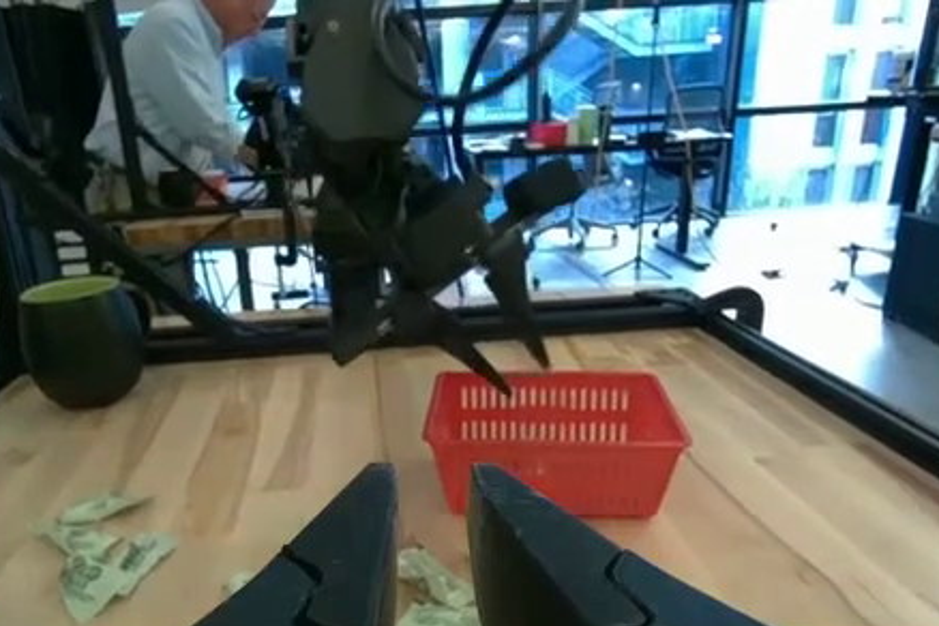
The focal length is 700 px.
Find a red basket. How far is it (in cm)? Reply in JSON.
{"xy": [590, 449], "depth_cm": 39.3}
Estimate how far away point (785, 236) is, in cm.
425.9
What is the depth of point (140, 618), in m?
0.361
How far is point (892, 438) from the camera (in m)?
0.477
